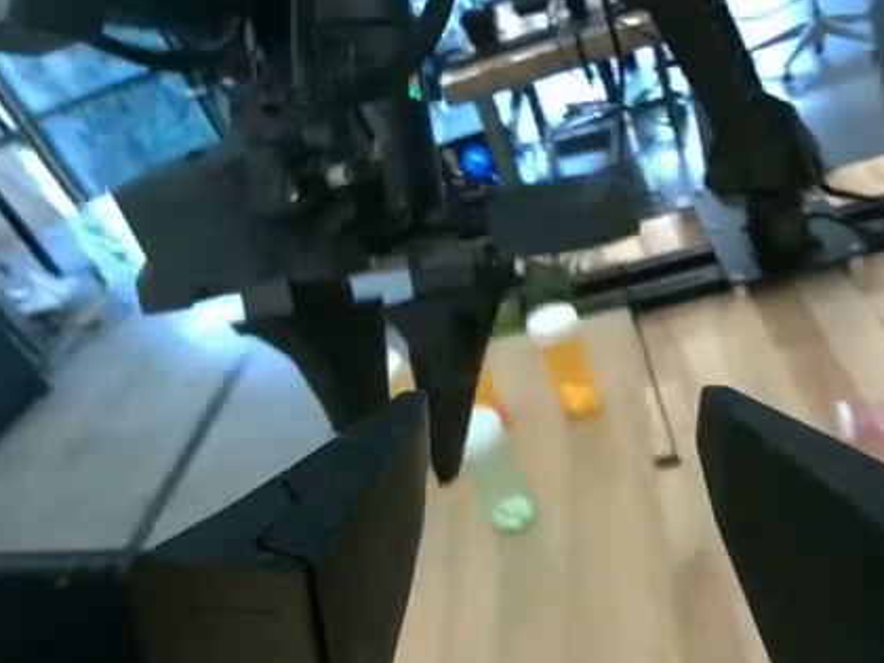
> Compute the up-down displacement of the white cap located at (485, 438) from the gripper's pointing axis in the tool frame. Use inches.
4.0 inches down
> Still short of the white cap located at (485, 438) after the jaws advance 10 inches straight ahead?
no
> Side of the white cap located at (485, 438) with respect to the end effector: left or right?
left
